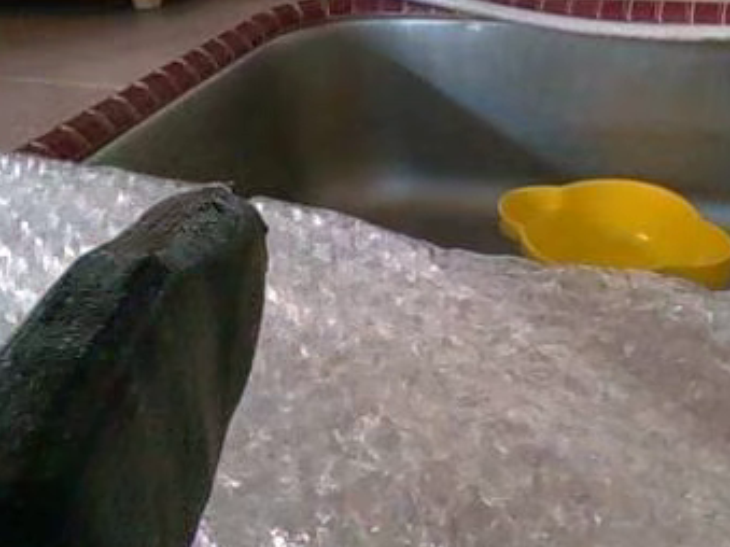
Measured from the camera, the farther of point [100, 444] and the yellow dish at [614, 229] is the yellow dish at [614, 229].
